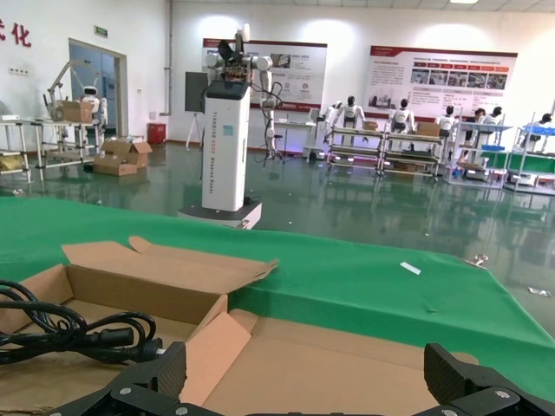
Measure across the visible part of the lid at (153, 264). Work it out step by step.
Real span ≈ 31.0 cm
Endpoints: (64, 251), (256, 280)
Apparent span = √((256 - 64)² + (280 - 251)²) = 194 px
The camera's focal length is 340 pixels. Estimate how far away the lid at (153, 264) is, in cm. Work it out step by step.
Distance = focal length · real span / apparent span = 340 · 31.0 / 194 = 54.3 cm
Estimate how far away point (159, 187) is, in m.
4.168
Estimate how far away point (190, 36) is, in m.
6.469
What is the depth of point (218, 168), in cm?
258.1
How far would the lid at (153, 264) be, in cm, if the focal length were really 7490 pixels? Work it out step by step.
Distance = focal length · real span / apparent span = 7490 · 31.0 / 194 = 1196.9 cm
